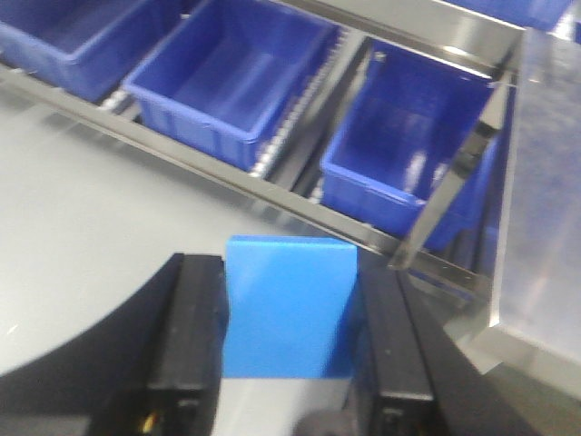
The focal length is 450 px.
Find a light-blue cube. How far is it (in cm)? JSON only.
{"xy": [288, 318], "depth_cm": 12.0}
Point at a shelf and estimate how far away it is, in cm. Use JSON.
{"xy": [192, 154], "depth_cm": 113.7}
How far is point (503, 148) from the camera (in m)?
0.500
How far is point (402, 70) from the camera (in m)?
1.244
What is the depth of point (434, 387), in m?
0.075
